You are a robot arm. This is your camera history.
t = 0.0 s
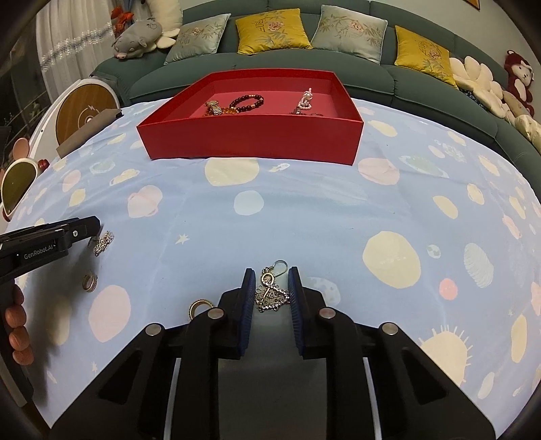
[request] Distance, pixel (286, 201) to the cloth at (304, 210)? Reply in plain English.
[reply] The real-world distance between pixel (286, 201) and the cloth at (304, 210) is approximately 0.017 metres.
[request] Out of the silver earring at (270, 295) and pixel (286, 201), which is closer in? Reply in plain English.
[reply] Measured from the camera, the closer of the silver earring at (270, 295) and pixel (286, 201) is the silver earring at (270, 295).
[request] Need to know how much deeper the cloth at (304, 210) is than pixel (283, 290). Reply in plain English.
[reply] Behind pixel (283, 290), at a greater camera distance, sits the cloth at (304, 210), by 0.038 metres.
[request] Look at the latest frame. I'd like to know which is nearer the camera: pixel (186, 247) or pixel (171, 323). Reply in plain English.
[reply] Of the two, pixel (186, 247) and pixel (171, 323), the one nearest the camera is pixel (171, 323).
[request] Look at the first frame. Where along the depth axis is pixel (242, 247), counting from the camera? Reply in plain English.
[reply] Pixel (242, 247) lies at roughly 0.143 metres from the camera.
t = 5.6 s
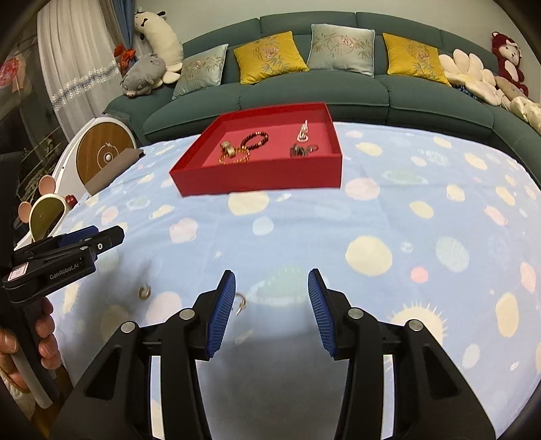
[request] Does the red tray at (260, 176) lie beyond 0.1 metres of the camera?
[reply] Yes
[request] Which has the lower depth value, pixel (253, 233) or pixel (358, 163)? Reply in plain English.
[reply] Comparing how far pixel (253, 233) and pixel (358, 163) are from the camera, the nearer is pixel (253, 233).
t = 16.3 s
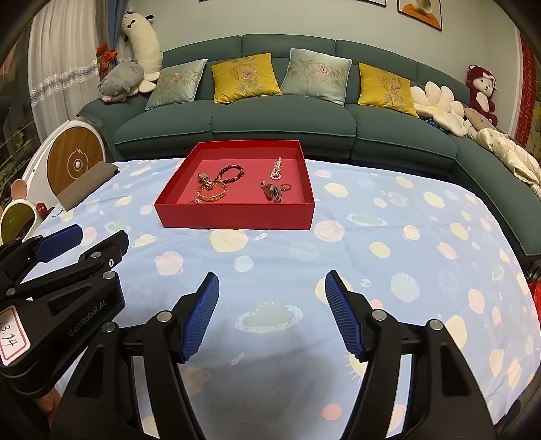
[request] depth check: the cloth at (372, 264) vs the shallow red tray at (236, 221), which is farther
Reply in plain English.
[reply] From the camera's viewpoint, the farther of the cloth at (372, 264) and the shallow red tray at (236, 221) is the shallow red tray.
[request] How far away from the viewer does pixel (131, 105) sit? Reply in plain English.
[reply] The image puts pixel (131, 105) at a depth of 1.046 metres.
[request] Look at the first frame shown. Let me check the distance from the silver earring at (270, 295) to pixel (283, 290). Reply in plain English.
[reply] Going straight from the silver earring at (270, 295) to pixel (283, 290) covers 0.008 metres.
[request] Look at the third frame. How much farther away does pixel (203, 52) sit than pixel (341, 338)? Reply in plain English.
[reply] The additional distance from the camera to pixel (203, 52), beyond pixel (341, 338), is 0.984 metres.
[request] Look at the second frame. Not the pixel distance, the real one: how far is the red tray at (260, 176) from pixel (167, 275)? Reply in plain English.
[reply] A string stretched from the red tray at (260, 176) to pixel (167, 275) would measure 0.165 metres.
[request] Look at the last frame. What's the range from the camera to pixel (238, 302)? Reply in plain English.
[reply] Pixel (238, 302) has a depth from the camera of 0.225 metres.
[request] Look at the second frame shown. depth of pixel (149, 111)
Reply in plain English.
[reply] The distance from the camera to pixel (149, 111) comes out to 1.098 metres.
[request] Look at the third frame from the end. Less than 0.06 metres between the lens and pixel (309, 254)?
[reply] No
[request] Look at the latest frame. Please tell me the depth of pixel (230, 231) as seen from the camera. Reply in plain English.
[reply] Seen from the camera, pixel (230, 231) lies at a depth of 0.307 metres.
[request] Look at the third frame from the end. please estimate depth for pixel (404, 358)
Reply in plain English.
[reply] The camera is separated from pixel (404, 358) by 0.051 metres.
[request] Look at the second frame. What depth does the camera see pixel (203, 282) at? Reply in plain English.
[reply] Measured from the camera, pixel (203, 282) is 0.198 metres away.
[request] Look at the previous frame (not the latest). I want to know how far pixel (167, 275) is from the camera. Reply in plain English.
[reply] The camera sees pixel (167, 275) at a depth of 0.211 metres.
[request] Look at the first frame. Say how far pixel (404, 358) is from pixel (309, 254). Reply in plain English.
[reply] The Euclidean distance from pixel (404, 358) to pixel (309, 254) measures 0.093 metres.
